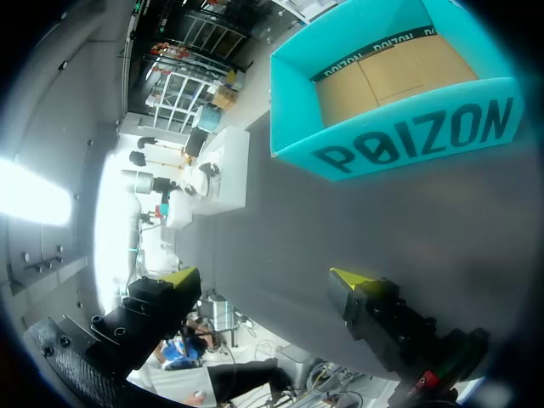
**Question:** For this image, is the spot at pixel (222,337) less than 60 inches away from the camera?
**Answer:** No

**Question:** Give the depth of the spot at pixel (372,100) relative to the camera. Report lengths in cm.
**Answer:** 25.8 centimeters

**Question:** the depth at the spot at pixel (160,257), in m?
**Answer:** 3.637 meters

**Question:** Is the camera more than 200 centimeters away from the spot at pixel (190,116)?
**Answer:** Yes

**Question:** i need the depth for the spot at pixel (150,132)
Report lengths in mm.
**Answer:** 4012 millimeters

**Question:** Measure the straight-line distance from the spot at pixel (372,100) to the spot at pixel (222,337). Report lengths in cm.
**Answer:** 325.3 centimeters

